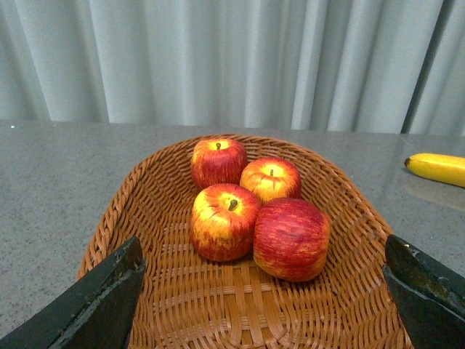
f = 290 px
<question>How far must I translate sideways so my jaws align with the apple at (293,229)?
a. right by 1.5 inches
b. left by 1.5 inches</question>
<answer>a.</answer>
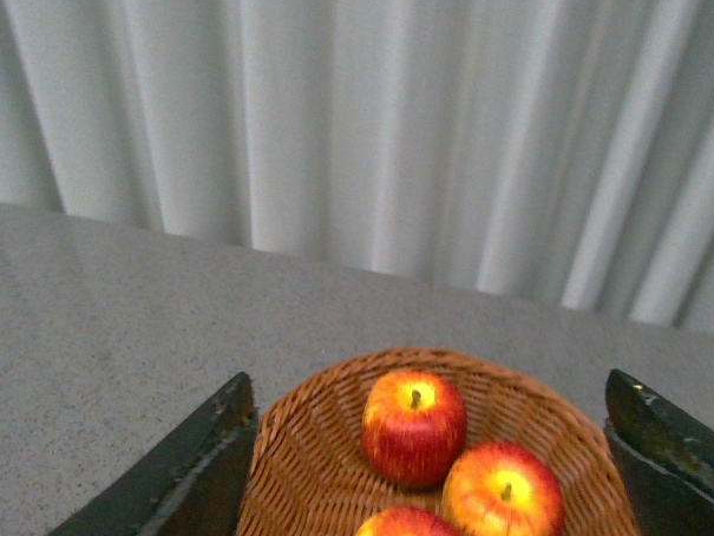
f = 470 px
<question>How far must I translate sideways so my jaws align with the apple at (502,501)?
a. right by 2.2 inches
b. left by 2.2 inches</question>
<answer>a.</answer>
